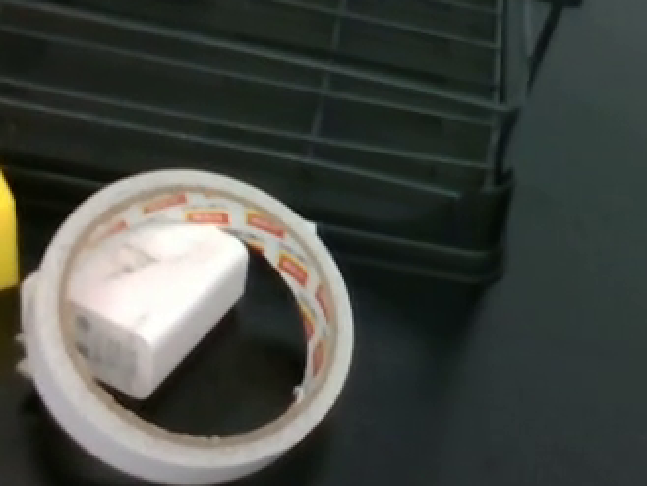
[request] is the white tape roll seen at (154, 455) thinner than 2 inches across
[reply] No
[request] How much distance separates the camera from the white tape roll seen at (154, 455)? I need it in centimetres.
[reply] 33.5 centimetres from the camera.
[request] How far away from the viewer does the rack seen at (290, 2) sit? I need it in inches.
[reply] Somewhere near 21.4 inches.
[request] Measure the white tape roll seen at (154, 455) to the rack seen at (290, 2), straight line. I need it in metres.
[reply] Around 0.262 metres.
